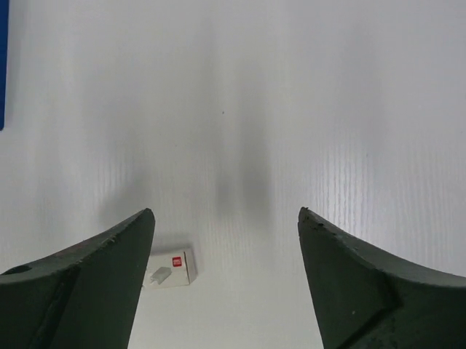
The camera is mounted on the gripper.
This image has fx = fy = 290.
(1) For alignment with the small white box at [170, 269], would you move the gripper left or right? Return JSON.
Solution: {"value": "left"}
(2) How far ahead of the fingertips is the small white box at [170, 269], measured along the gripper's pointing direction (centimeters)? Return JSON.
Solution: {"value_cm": 2.7}
